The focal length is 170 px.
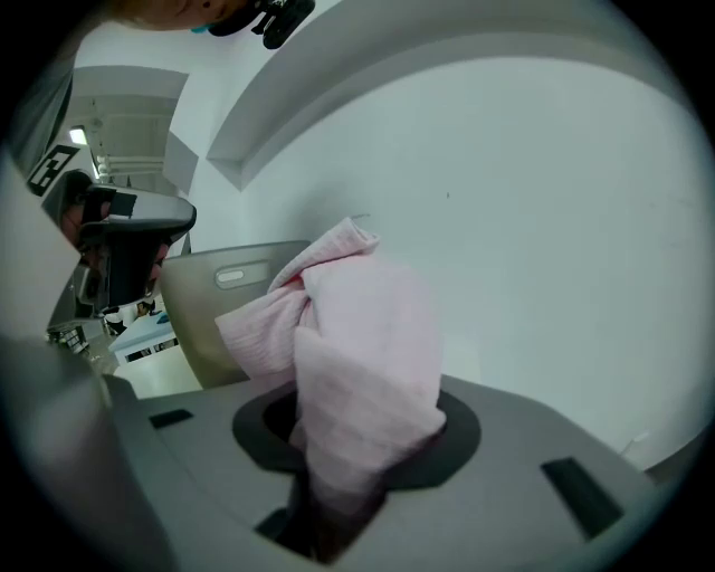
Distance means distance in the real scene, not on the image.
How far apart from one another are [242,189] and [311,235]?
0.495 metres

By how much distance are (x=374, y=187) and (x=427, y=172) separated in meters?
0.104

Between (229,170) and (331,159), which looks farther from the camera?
(229,170)

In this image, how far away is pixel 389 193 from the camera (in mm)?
296

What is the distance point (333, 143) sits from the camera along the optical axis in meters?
0.328

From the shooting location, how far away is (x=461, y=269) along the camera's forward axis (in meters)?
0.261

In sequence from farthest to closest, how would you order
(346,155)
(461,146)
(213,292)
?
1. (346,155)
2. (461,146)
3. (213,292)

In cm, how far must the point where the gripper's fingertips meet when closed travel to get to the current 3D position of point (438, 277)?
24.1

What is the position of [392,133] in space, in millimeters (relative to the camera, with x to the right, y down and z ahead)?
(64, -288, 259)

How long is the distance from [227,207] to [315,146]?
0.489 metres

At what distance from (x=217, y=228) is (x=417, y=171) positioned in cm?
72.6

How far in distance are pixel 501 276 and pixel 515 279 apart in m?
0.025

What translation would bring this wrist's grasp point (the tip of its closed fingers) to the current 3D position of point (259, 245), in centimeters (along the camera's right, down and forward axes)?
(-13.2, -10.6, 10.7)

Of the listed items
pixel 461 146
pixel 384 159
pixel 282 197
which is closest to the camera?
pixel 461 146

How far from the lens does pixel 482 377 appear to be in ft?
0.887

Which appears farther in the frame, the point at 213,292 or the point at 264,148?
the point at 264,148

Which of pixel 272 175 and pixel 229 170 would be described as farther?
pixel 229 170

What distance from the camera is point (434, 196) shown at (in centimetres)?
25.6

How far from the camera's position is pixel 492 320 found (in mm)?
247

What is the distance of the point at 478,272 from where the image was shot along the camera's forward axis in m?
0.246

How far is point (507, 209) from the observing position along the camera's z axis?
199 millimetres

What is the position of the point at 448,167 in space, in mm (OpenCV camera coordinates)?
(149, -194, 230)

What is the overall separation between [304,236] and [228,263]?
0.273 meters

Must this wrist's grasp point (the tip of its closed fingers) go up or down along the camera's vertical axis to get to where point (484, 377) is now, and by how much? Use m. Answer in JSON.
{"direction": "down", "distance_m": 0.135}

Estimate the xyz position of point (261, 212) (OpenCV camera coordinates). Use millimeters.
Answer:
(-349, -254, 534)

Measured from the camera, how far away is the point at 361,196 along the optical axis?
327mm

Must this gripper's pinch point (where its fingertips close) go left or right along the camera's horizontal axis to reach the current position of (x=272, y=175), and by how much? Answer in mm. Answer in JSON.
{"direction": "left", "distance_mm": 281}
